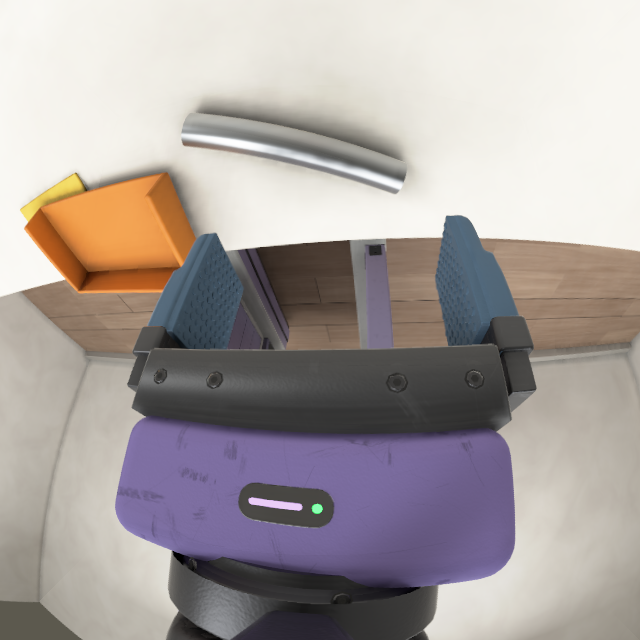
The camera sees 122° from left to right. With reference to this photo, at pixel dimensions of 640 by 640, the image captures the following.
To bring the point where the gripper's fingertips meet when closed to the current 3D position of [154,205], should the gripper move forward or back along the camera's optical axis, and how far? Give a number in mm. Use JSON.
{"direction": "forward", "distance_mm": 20}

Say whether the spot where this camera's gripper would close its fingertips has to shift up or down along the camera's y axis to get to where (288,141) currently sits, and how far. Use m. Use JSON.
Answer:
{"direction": "up", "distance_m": 0.060}

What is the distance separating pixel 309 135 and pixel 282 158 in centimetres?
1.8

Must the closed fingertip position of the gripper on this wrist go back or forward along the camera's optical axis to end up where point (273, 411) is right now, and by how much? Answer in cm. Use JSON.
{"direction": "back", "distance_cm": 6.5}

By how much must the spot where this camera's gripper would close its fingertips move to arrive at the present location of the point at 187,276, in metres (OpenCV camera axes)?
(-0.055, 0.012, -0.022)

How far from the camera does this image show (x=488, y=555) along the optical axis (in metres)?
0.037

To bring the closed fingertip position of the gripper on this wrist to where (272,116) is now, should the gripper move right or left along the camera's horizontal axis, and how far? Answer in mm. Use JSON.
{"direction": "left", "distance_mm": 30}

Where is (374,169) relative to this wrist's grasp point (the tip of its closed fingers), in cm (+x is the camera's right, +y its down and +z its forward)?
(2.3, -4.8, 1.0)

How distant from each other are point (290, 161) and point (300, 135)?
0.015m

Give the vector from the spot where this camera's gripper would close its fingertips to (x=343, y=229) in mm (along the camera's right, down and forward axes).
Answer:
(11, -32, 68)

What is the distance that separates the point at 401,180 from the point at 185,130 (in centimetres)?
11.6

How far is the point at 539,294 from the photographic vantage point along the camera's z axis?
1.210 meters

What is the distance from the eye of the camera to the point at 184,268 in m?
0.108

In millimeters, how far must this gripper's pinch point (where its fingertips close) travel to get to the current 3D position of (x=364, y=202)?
70

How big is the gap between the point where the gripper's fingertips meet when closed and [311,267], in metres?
1.124

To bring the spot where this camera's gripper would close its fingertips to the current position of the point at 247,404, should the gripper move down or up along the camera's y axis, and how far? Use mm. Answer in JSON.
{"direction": "down", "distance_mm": 48}

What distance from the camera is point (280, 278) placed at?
1.305 m

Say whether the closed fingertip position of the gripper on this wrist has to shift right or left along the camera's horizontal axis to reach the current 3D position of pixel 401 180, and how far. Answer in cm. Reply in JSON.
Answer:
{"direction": "right", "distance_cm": 3.8}

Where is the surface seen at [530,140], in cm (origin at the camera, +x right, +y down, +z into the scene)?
(12.2, -10.4, 12.1)

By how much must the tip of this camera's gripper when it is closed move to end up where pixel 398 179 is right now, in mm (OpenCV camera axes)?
(36, -45, 13)
